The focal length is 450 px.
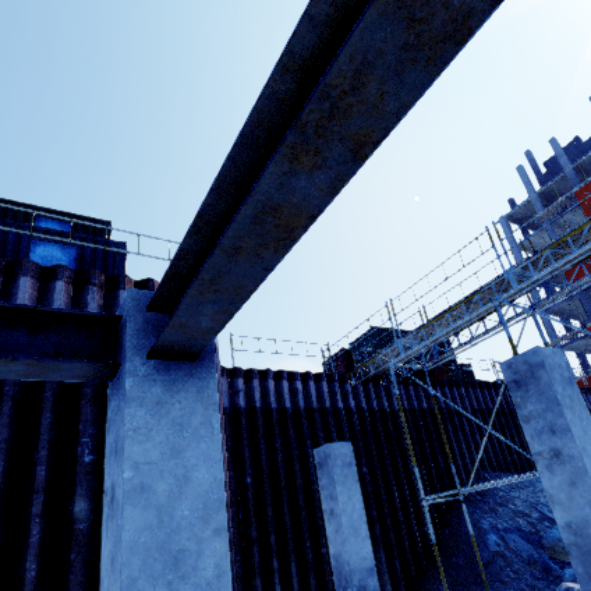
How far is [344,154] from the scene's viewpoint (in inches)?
65.6

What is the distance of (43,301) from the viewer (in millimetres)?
7670

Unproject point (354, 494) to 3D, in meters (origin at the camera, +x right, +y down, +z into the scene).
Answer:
(1.23, 4.12, 8.89)

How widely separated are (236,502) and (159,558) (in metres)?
9.75

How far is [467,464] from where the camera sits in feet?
52.5

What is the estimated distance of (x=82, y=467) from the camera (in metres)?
6.57

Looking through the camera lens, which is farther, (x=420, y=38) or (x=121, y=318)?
(x=121, y=318)

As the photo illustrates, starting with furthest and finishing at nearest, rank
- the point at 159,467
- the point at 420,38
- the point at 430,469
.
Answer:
the point at 430,469 → the point at 159,467 → the point at 420,38

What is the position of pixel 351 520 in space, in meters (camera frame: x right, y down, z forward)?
(1.14, 4.51, 8.56)

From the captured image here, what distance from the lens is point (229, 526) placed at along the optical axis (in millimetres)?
7333

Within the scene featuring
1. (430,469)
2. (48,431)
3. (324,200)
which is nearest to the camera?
(324,200)

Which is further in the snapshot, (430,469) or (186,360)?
(430,469)

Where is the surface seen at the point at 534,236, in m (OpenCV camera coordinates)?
(25.21, -6.10, 45.98)

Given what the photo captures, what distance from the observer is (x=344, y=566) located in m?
8.17

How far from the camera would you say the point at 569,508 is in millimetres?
4930

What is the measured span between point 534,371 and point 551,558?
10.5 meters

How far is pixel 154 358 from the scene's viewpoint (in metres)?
2.99

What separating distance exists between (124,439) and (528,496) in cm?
1695

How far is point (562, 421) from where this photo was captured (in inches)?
204

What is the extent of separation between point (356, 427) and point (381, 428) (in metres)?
1.07

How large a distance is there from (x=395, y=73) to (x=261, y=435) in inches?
479

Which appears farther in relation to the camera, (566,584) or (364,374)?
(364,374)

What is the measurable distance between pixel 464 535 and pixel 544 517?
9.62 ft
